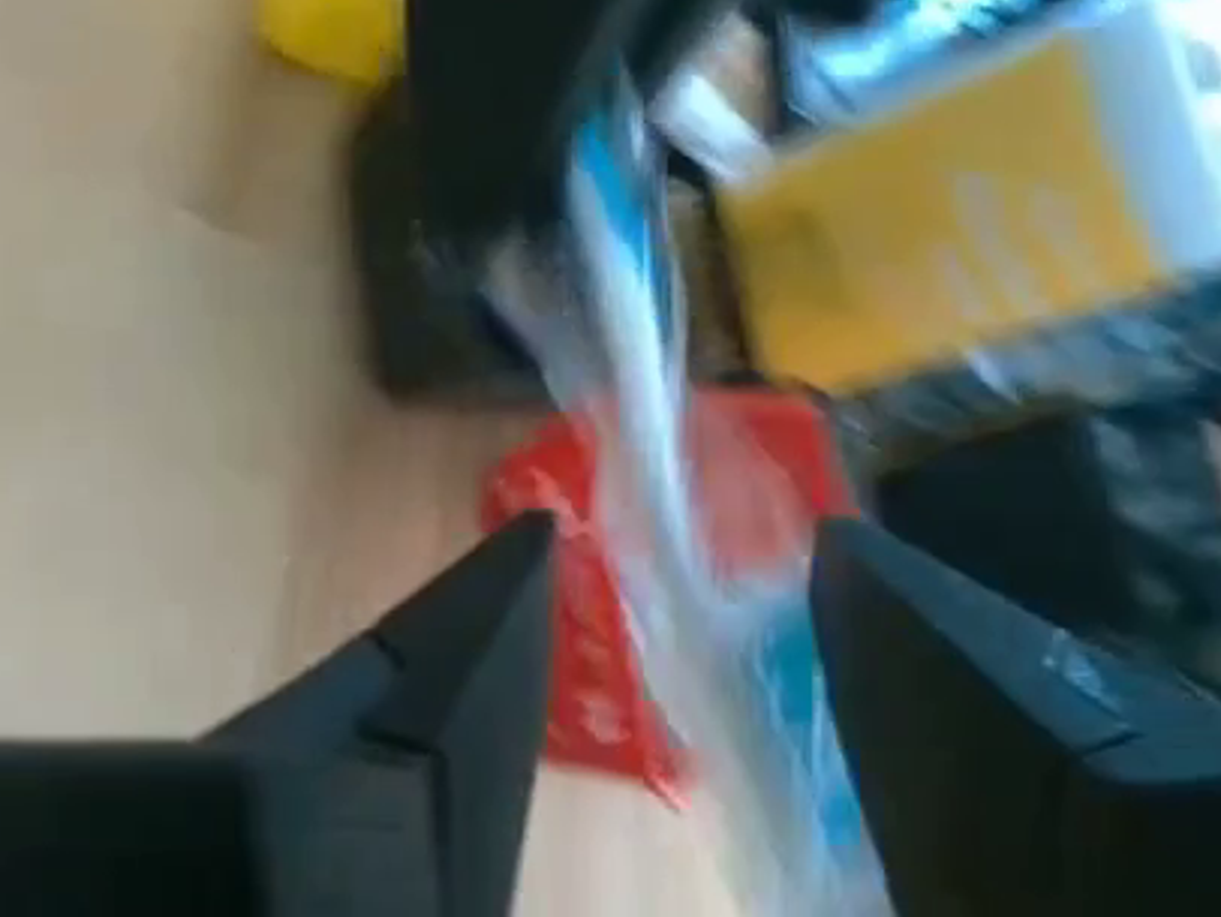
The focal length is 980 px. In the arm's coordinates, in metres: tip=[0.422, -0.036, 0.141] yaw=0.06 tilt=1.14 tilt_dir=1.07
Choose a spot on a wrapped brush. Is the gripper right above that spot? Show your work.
Wrapped brush: pixel (636, 437)
Where the gripper would land: (98, 713)
Gap right in the picture ≈ -0.011 m, after correcting for the viewing angle (in raw pixels, the point is right of the landing spot)
Gap up in the picture ≈ 0.010 m
Picture right, in the arm's axes = (cos(yaw), sin(yaw)) = (cos(0.06), sin(0.06)) = (0.998, 0.060)
Picture up, in the arm's axes = (-sin(yaw), cos(yaw)) = (-0.060, 0.998)
Move = gap right * picture right + gap up * picture up = -0.011 * (0.998, 0.060) + 0.010 * (-0.060, 0.998) = (-0.012, 0.009) m
New position = tip + move = (0.422, -0.036) + (-0.012, 0.009) = (0.410, -0.027) m
Distance to move = sqrt((-0.012)^2 + 0.009^2) = 0.015 m
Lined up (within 0.02 m)? 0.015 < 0.02, so yes
